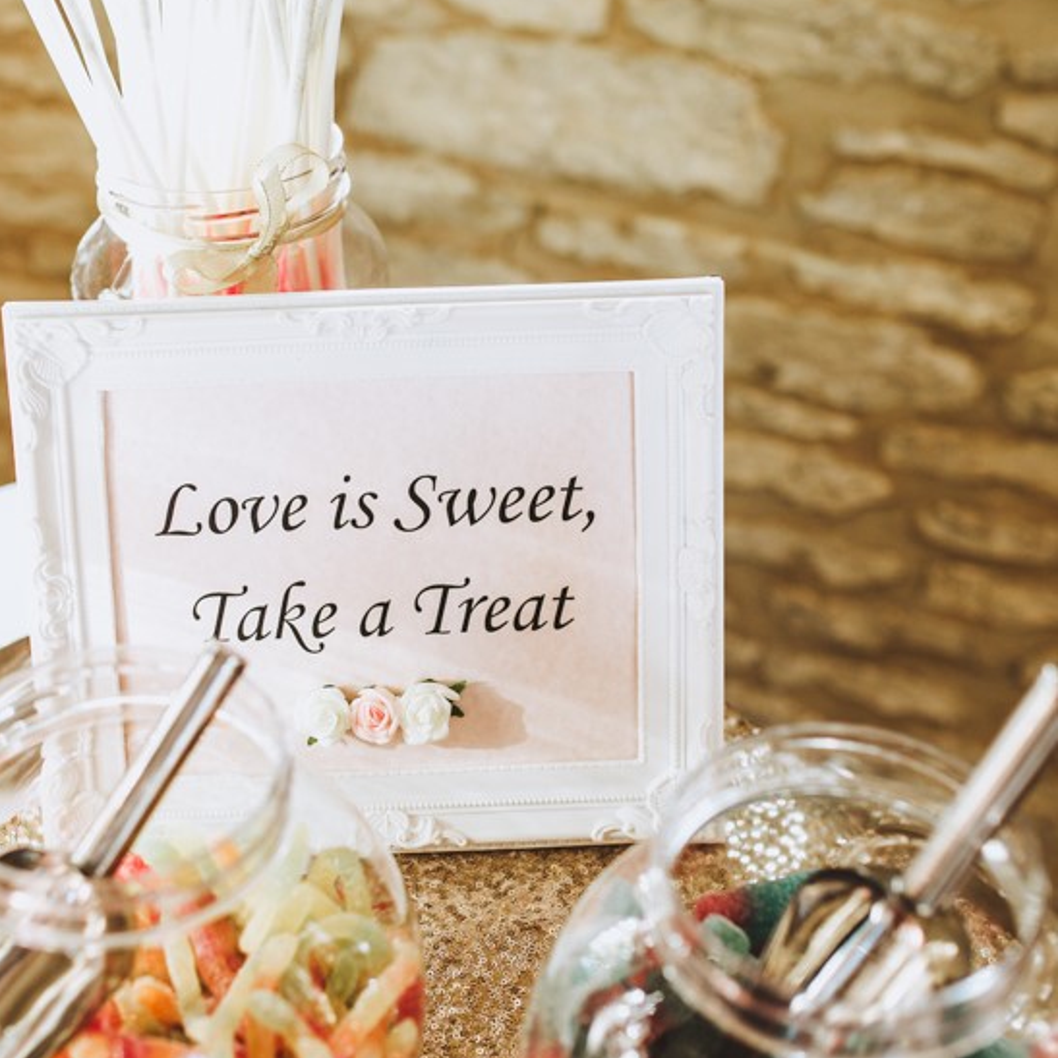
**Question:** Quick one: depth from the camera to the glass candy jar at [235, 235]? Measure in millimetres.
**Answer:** 825

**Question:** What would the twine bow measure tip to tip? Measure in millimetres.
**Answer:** 66

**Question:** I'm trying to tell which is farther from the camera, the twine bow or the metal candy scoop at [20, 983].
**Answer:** twine bow

